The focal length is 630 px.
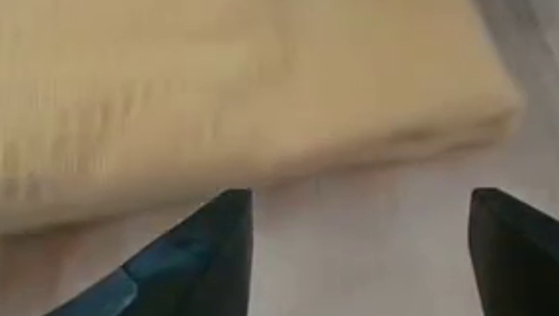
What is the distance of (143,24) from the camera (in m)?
0.20

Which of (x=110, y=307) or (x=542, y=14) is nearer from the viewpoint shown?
(x=110, y=307)

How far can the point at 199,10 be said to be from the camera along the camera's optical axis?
20.7 cm

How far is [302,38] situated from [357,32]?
20 mm

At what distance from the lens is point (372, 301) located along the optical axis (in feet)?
0.62

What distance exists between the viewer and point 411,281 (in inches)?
7.57

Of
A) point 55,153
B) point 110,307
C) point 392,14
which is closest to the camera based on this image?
point 110,307

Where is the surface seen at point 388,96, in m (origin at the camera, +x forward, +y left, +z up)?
(0.201, -0.035, 0.020)

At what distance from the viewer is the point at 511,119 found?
0.702 feet

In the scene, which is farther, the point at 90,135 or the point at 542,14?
the point at 542,14

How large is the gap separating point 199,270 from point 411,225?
136mm

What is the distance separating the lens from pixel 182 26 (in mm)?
202

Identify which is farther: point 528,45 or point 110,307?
point 528,45

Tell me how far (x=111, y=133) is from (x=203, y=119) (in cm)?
2.6

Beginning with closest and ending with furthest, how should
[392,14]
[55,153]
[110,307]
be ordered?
1. [110,307]
2. [55,153]
3. [392,14]

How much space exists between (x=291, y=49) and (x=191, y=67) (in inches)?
1.35

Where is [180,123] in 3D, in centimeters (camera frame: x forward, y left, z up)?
(18.2, 2.8, 1.0)

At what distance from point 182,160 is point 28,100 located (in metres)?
0.04

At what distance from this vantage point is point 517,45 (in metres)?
0.24

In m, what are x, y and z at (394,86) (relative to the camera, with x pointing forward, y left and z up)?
(0.204, -0.037, 0.023)

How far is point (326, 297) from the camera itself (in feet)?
0.61

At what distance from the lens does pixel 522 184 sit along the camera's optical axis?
0.21m

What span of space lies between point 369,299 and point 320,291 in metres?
0.01
